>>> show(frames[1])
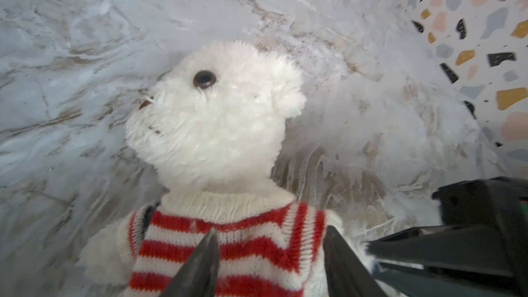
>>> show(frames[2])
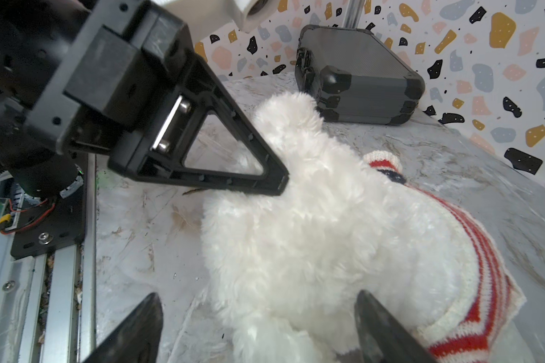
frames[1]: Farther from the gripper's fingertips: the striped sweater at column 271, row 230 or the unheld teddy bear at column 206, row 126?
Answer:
unheld teddy bear
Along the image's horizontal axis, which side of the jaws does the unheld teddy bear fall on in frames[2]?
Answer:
right
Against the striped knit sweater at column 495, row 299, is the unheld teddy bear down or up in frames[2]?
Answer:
up
